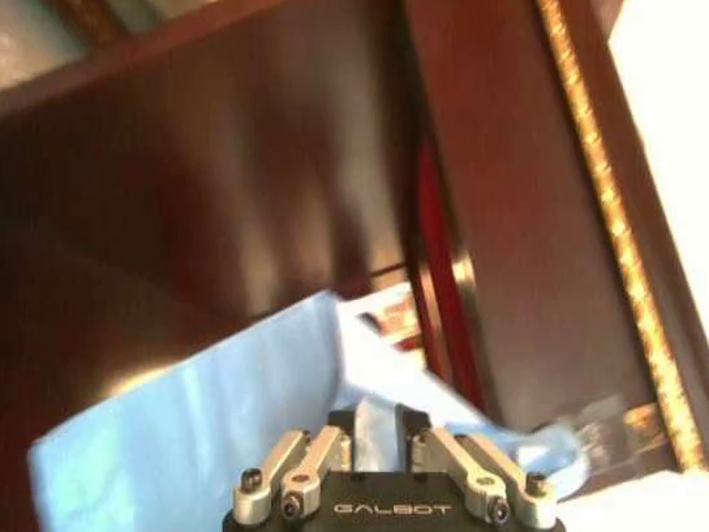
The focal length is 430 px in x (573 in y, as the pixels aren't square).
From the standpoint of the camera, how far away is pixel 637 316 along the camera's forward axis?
0.349m

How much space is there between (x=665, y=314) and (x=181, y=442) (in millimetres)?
411

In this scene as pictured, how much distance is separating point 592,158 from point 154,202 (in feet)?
1.985

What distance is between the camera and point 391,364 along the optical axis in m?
0.354

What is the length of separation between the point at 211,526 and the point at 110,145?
386mm

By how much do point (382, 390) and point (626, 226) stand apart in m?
0.235

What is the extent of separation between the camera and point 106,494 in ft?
1.211

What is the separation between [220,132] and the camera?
58.8 centimetres

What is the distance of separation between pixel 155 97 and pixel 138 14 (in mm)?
466

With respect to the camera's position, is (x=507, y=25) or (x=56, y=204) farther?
(x=56, y=204)

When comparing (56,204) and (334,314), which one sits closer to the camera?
(334,314)

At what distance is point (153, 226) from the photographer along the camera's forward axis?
72.6cm

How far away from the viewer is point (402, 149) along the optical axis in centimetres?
76.3

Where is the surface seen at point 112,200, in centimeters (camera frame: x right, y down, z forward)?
(-35.6, -7.2, 62.9)

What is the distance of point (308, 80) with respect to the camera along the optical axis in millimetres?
555

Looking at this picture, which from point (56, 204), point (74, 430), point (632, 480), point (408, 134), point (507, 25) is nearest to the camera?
point (632, 480)

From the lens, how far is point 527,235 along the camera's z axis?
38.8cm

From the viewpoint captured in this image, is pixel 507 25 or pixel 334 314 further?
pixel 507 25

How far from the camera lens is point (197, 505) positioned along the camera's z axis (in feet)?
1.162

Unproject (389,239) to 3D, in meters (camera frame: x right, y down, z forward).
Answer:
(0.092, -0.053, 1.129)

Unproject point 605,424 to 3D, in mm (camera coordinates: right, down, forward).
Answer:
(205, 97, 341)

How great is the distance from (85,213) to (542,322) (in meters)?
0.630

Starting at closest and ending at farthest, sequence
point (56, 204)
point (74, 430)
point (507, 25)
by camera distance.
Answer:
point (74, 430), point (507, 25), point (56, 204)
